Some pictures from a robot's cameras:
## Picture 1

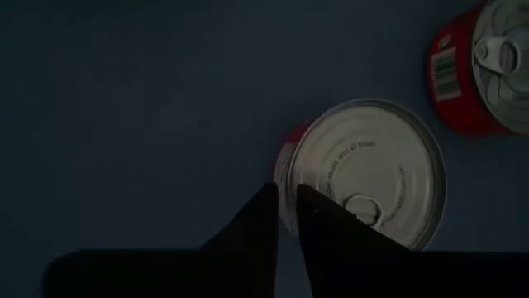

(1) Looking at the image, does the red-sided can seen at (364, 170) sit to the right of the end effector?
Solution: yes
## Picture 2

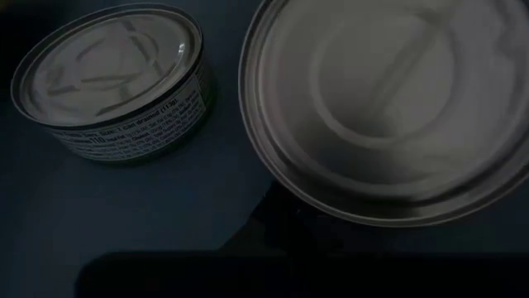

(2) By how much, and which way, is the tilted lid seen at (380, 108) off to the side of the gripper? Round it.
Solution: 1 inch to the right to line up with the tilted lid seen at (380, 108).
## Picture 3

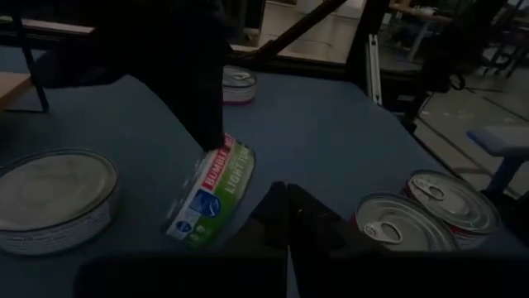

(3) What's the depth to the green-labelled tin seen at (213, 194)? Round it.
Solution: That's 7 inches.
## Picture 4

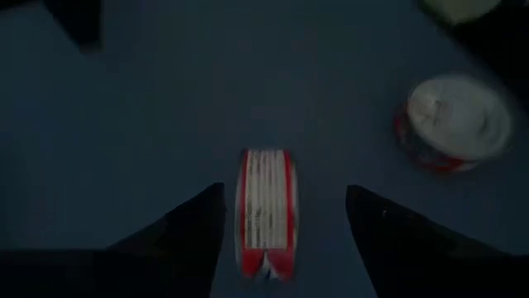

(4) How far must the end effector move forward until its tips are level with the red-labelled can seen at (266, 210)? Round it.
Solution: 1 inch ahead.
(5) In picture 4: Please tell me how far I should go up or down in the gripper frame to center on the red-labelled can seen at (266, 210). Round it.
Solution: I'd say 1 inch down.
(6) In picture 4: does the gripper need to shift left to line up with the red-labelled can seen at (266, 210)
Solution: yes
